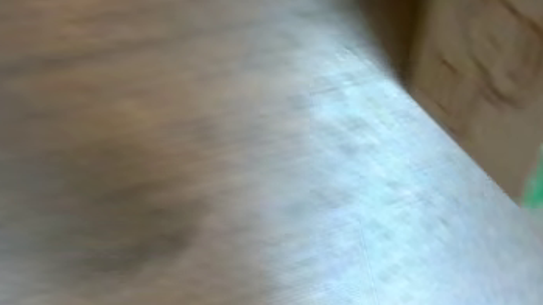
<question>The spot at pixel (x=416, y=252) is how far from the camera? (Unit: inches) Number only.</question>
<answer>5.1</answer>
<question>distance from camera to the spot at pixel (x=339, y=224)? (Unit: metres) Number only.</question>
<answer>0.111</answer>
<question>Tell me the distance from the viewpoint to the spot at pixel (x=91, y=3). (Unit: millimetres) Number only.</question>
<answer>64</answer>
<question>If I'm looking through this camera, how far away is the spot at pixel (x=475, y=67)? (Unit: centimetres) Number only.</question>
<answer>7.5</answer>
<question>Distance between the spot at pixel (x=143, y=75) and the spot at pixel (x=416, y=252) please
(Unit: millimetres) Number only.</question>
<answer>89</answer>
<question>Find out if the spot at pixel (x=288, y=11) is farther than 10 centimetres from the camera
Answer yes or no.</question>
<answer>No.</answer>
